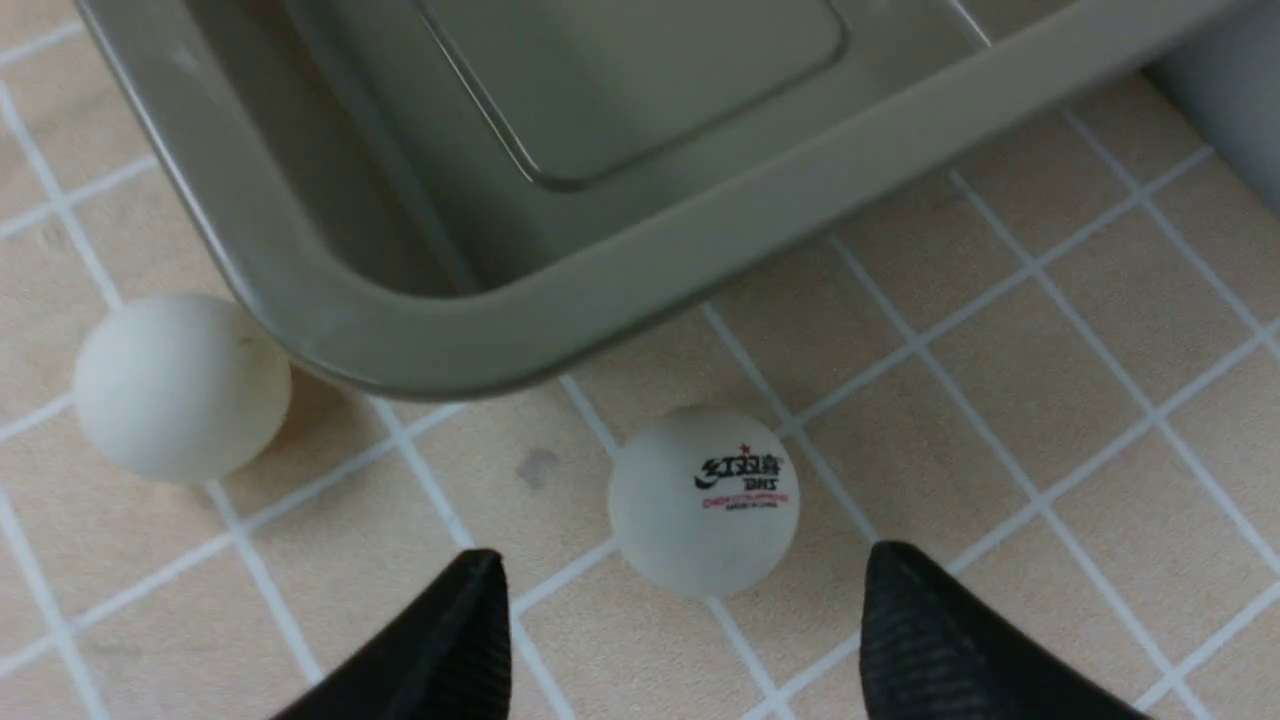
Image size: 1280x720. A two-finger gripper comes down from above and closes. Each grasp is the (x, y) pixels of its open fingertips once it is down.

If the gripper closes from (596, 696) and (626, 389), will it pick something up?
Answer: No

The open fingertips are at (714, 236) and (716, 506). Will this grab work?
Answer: No

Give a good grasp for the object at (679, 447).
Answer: [[586, 425], [806, 597]]

